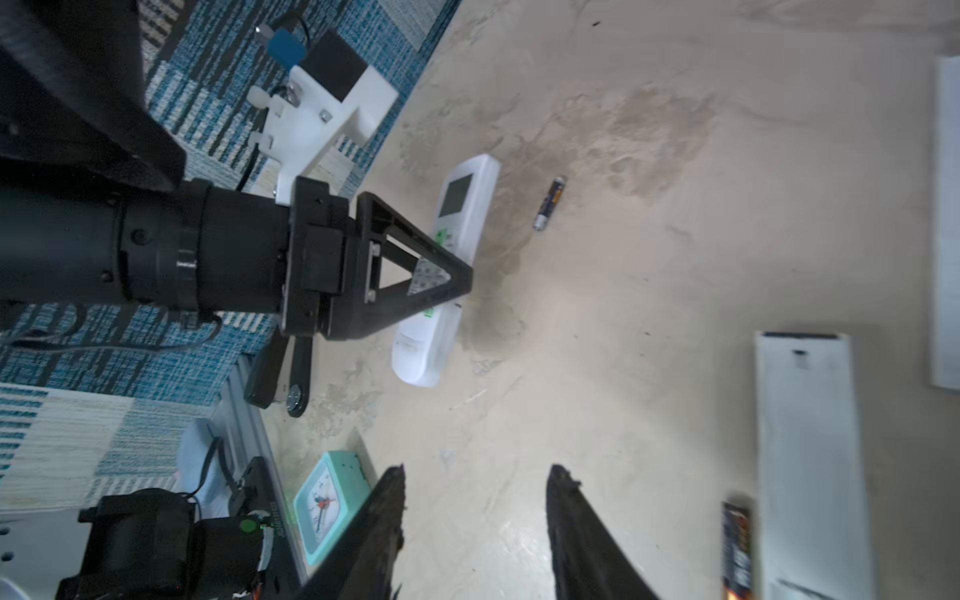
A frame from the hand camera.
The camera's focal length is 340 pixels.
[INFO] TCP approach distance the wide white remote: 11.7 cm
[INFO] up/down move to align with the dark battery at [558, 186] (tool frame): up 3.8 cm
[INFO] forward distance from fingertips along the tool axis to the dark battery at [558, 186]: 21.9 cm
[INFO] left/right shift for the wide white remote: left 2.9 cm
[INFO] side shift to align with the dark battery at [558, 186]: right 7.1 cm
